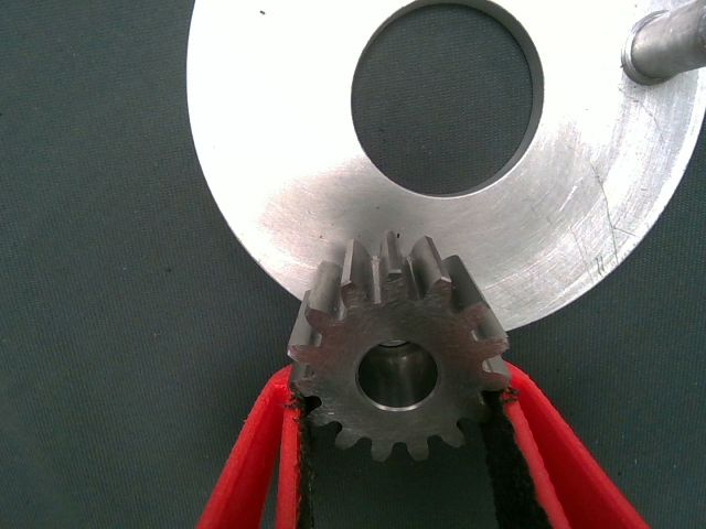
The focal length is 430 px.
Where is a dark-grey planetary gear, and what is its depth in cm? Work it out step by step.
Position in the image: (388, 377)
Endpoints: (318, 396), (482, 296)
Size in pixels = sqrt((482 - 318)^2 + (396 - 296)^2) = 192 px
Real size ≈ 3.5 cm
Distance = focal length * real size / size in pixels = 430 * 3.5 / 192 = 7.8 cm
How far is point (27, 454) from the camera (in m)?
0.14
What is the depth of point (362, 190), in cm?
11.8
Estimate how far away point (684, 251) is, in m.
0.13
